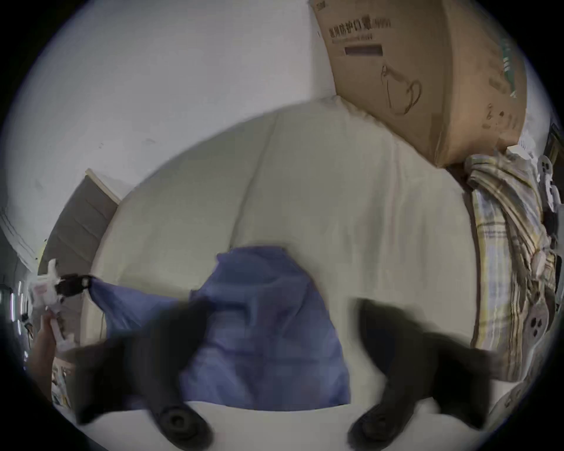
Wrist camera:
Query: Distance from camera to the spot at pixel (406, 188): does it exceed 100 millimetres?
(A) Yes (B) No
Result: (A)
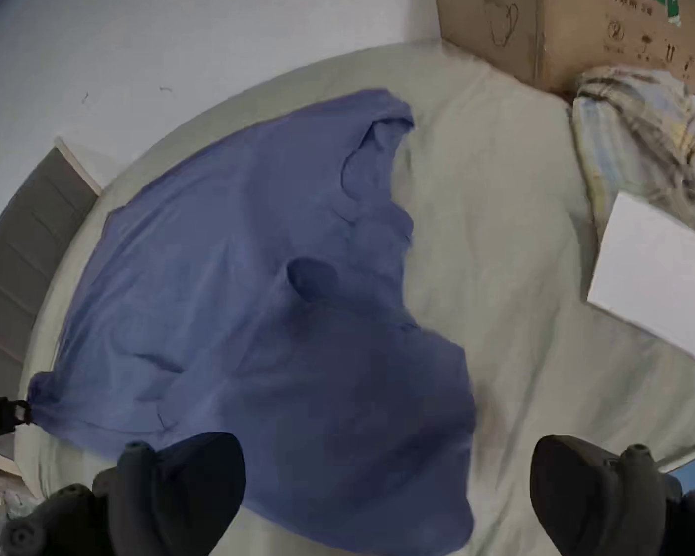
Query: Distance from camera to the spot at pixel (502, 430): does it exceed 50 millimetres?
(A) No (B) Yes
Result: (B)
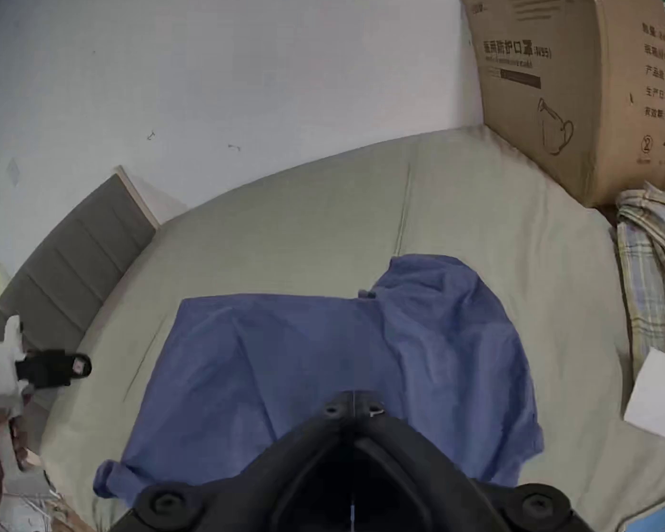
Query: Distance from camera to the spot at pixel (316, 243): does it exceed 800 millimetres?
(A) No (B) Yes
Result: (A)
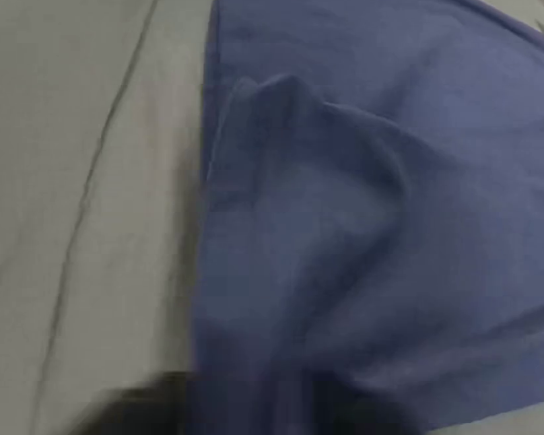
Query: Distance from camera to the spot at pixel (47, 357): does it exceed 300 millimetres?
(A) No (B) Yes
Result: (A)
